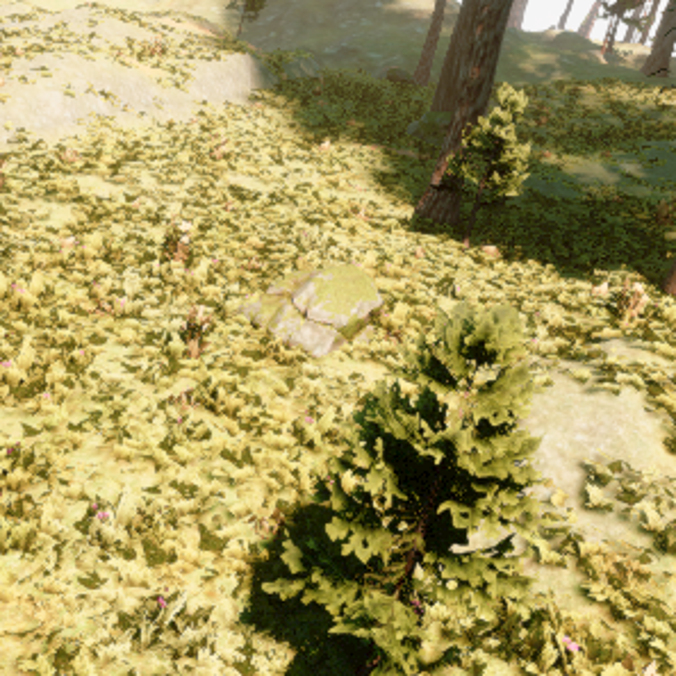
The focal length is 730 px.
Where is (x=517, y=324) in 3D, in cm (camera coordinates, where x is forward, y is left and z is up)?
(545, -132, 13)

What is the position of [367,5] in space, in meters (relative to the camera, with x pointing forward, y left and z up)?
(48.76, -1.99, 23.11)

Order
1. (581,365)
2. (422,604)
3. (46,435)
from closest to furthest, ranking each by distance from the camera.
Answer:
(422,604), (46,435), (581,365)

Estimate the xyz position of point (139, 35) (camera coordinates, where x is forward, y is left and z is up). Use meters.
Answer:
(25.94, 7.38, 11.31)

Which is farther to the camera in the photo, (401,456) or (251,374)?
(251,374)

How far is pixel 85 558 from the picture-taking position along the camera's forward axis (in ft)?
22.7

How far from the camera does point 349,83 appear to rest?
1221 inches

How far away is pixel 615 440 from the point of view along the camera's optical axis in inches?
369

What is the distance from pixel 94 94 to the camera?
2006 centimetres

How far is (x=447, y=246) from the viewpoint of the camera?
16464 mm

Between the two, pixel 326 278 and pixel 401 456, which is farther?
pixel 326 278

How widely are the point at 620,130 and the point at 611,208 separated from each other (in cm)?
927

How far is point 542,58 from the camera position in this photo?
41.2m

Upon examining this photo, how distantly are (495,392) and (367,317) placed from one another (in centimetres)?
573

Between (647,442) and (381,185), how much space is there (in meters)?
11.7

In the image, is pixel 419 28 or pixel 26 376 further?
pixel 419 28

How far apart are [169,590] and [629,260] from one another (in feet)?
42.4

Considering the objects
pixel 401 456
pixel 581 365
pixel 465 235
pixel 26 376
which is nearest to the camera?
pixel 401 456

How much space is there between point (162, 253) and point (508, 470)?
9249 mm

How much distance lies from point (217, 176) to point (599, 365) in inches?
420

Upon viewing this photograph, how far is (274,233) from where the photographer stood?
601 inches

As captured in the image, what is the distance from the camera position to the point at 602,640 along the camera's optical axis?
7.17 metres

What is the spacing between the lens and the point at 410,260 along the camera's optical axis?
15.1 m
